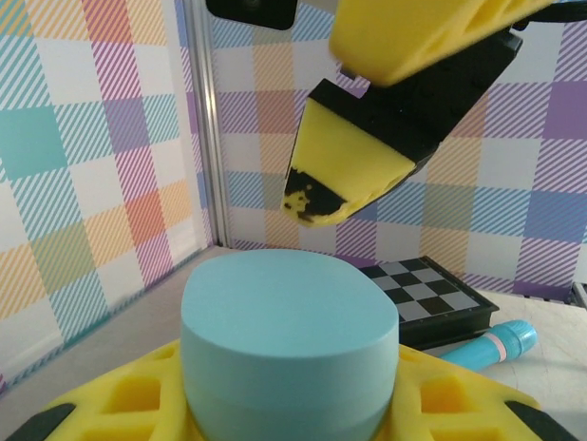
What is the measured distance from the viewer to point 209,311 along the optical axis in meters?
0.062

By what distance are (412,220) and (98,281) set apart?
592 millimetres

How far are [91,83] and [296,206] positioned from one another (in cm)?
57.6

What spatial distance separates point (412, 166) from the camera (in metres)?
0.164

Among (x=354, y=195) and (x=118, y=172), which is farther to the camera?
(x=118, y=172)

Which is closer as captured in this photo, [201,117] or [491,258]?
[491,258]

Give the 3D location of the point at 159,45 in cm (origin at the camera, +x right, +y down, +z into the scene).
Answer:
(-25.5, -33.3, 70.0)

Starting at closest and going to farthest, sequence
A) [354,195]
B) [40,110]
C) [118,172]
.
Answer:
[354,195], [40,110], [118,172]

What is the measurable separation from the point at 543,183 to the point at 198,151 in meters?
0.681

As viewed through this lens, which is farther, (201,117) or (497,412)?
(201,117)

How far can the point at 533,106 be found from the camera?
0.607m

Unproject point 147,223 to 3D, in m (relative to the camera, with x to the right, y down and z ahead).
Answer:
(-0.284, 0.006, 0.720)

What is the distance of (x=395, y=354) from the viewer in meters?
0.063

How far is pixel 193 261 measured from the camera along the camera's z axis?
0.836m

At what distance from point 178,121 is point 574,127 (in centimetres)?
71.0

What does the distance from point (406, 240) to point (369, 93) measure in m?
0.629

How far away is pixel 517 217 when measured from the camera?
0.671 meters

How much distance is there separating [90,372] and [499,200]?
71.3cm

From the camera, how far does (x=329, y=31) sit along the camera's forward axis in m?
0.688

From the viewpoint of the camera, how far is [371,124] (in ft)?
0.555

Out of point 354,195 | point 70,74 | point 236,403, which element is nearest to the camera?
point 236,403

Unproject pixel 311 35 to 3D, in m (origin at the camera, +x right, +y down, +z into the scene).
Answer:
(0.033, -0.349, 0.703)

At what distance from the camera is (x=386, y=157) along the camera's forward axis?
0.533 ft
